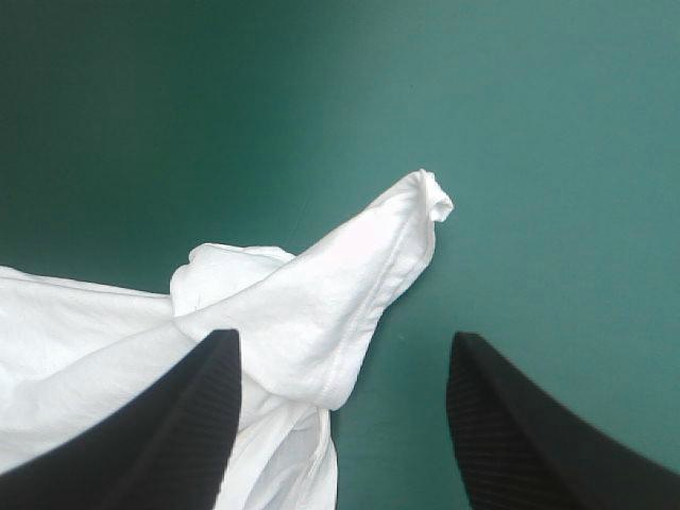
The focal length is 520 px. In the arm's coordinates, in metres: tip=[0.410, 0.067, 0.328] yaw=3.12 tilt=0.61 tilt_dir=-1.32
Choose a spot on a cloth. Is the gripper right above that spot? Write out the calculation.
Cloth: pixel (83, 345)
Going straight down, the gripper lands at: (402, 355)
Error right in the image ~ -0.235 m
Error up in the image ~ 0.002 m
Image right, in the arm's axes = (cos(yaw), sin(yaw)) = (cos(3.12), sin(3.12)) = (-1.000, 0.022)
Image up, in the arm's axes = (-sin(yaw), cos(yaw)) = (-0.022, -1.000)
Move = error right * image right + error up * image up = -0.235 * (-1.000, 0.022) + 0.002 * (-0.022, -1.000) = (0.235, -0.007) m
New position = tip + move = (0.410, 0.067) + (0.235, -0.007) = (0.645, 0.060) m
Length of the move = sqrt(0.235**2 + (-0.007)**2) = 0.235 m
Lined up (within 0.02 m)? 0.235 >= 0.02, so no
